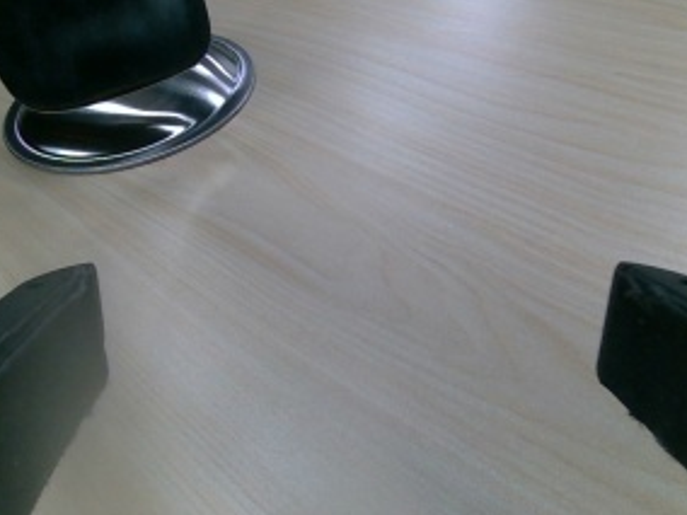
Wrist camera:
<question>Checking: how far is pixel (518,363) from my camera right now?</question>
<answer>Measured from the camera, pixel (518,363) is 6.6 in away.</answer>
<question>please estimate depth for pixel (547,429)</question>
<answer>The camera's distance to pixel (547,429) comes out to 6.1 in.</answer>
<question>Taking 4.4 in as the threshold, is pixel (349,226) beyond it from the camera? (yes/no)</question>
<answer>Yes</answer>
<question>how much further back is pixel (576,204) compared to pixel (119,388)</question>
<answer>The depth of pixel (576,204) minus the depth of pixel (119,388) comes out to 1.8 in.</answer>
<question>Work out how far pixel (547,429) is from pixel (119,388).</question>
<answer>distance from pixel (547,429) to pixel (119,388) is roughly 5.2 in</answer>
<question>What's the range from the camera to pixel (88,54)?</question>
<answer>Looking through the camera, pixel (88,54) is about 9.1 in away.</answer>
